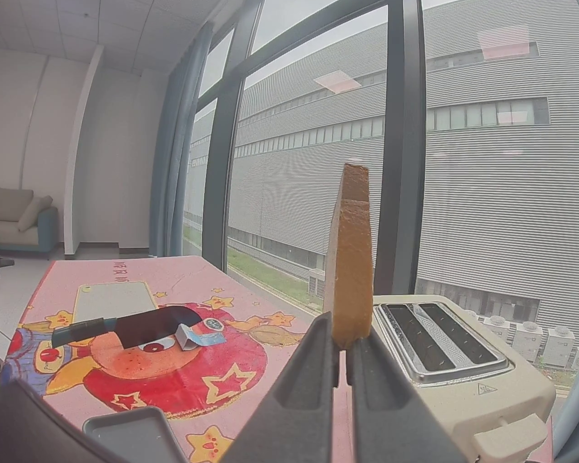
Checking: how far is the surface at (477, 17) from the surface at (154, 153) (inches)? ~154.4 in.
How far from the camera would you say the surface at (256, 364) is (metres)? ~0.399 m.
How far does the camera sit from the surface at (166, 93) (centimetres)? ~308.6 cm.
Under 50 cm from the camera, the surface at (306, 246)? No.
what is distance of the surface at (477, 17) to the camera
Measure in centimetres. ~39.5 cm.
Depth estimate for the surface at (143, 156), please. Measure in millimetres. ~3250 mm.
